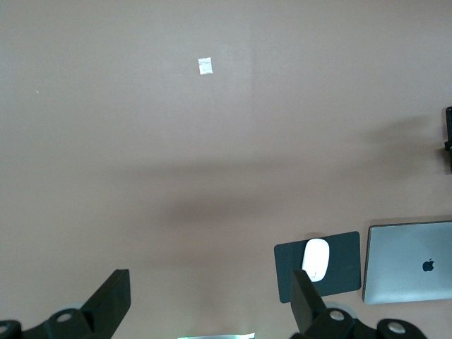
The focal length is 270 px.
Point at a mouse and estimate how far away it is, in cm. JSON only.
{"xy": [316, 258], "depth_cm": 63.6}
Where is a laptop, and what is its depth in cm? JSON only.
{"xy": [409, 263], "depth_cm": 66.0}
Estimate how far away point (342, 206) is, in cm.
62.5
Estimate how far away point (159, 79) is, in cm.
53.8
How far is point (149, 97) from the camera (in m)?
0.545
